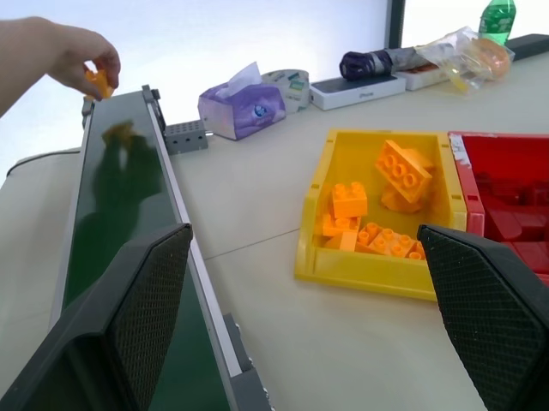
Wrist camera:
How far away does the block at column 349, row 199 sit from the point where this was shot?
316 mm, roughly.

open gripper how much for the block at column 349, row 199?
31 mm

